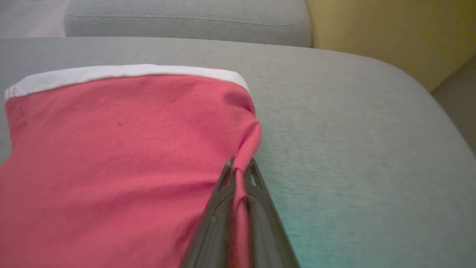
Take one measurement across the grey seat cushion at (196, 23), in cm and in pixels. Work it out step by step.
Physical size ≈ 53.1 cm
Edges: (65, 23), (309, 23)
Apparent size = 309 - 65 = 244 px
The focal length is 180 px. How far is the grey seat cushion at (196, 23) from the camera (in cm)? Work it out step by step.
Depth = focal length · physical size / apparent size = 180 · 53.1 / 244 = 39.2 cm
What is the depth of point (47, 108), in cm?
17.1
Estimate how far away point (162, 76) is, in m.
0.19
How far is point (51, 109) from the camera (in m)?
0.17
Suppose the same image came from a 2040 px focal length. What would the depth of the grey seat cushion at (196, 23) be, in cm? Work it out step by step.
Depth = focal length · physical size / apparent size = 2040 · 53.1 / 244 = 444.0 cm
